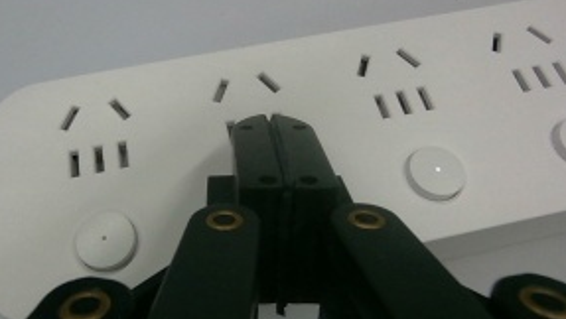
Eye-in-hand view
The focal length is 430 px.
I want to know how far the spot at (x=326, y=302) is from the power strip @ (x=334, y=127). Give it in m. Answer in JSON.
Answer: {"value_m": 0.051}
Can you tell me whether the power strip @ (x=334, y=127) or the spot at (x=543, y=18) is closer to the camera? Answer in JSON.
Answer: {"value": "power strip @ (x=334, y=127)"}
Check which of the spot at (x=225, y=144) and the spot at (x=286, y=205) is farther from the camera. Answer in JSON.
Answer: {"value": "spot at (x=225, y=144)"}
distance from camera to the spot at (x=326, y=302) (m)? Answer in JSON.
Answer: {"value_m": 0.082}
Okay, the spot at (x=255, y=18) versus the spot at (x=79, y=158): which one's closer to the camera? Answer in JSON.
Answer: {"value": "spot at (x=79, y=158)"}
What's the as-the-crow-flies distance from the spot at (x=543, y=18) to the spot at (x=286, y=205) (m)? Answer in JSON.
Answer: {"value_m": 0.112}
